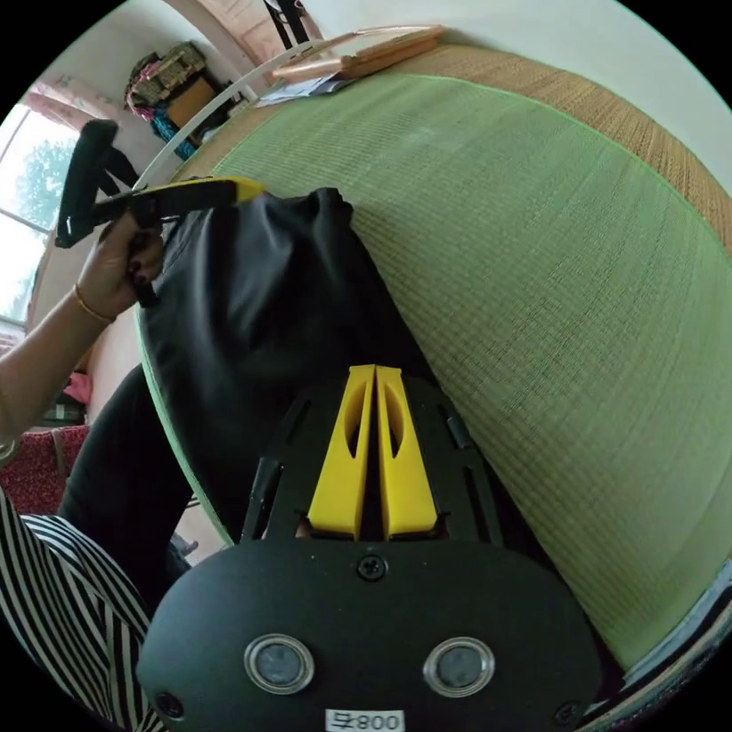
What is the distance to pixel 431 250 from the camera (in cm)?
18.6

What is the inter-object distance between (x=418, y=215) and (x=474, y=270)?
0.243 ft

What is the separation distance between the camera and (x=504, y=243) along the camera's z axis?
0.167 meters

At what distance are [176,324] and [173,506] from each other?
0.251 metres

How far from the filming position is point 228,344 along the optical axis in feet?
0.737

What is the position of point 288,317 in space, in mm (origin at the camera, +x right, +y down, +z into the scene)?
(-65, -41, 204)

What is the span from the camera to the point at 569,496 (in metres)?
0.121

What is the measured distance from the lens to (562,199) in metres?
0.152

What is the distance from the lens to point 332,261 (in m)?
0.192

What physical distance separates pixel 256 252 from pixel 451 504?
274 mm

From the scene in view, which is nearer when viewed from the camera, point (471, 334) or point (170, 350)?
point (471, 334)

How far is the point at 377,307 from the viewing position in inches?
7.18

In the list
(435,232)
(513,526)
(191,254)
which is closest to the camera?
(513,526)

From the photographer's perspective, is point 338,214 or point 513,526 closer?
point 513,526

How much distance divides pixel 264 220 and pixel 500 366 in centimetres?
27.0

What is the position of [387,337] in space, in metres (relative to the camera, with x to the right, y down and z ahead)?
(0.015, -0.020, 0.176)

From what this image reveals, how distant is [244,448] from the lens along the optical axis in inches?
7.73

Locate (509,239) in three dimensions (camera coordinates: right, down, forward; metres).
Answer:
(0.114, -0.102, 0.166)

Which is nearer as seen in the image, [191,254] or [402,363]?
[402,363]

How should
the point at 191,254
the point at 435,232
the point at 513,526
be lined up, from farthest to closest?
the point at 191,254, the point at 435,232, the point at 513,526

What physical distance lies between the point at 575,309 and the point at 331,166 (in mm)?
297

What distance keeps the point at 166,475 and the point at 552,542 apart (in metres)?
0.425

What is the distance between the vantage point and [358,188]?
0.736ft
